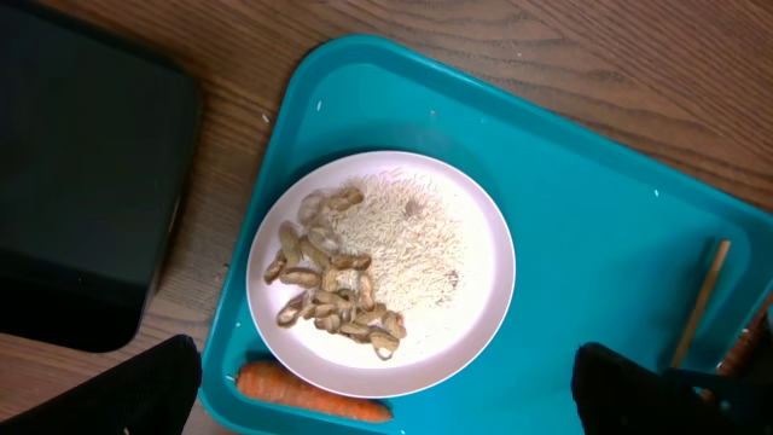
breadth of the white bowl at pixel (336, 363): 185mm
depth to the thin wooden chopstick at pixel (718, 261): 320mm
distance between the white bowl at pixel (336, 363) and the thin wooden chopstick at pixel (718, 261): 321mm
